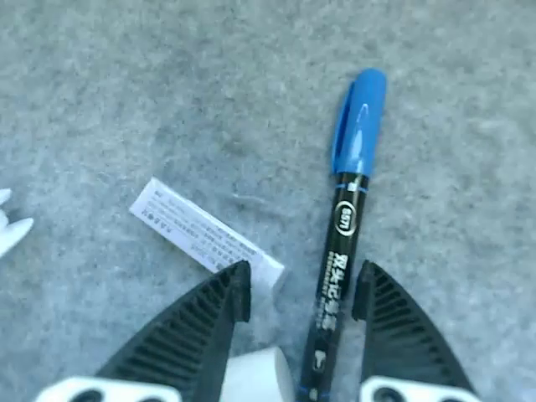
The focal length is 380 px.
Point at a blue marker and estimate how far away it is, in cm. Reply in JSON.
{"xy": [345, 227], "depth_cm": 13.1}
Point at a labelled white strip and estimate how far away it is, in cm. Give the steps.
Position in the image: (202, 237)
Edges: (196, 259), (221, 222)
Span in pixels = √((221 − 196)² + (259 − 222)²) = 45 px
Actual span ≈ 1.7 cm
Distance from the camera = focal length × actual span ÷ span in pixels = 380 × 1.7 ÷ 45 = 14.4 cm
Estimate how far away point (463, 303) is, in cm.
12.2
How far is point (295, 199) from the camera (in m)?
0.142
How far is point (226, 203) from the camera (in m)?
0.147
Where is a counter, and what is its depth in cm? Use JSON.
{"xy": [126, 100], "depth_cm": 16.9}
